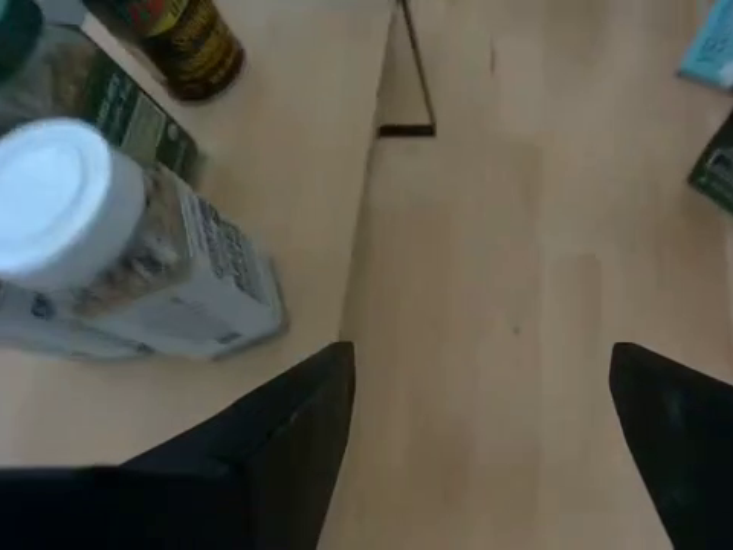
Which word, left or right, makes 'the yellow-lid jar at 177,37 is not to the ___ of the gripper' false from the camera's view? Left
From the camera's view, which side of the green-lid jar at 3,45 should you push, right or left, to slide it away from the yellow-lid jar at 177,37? Right
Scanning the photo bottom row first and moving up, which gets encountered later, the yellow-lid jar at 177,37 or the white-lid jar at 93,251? The yellow-lid jar
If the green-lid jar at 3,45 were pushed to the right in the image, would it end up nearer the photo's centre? Yes
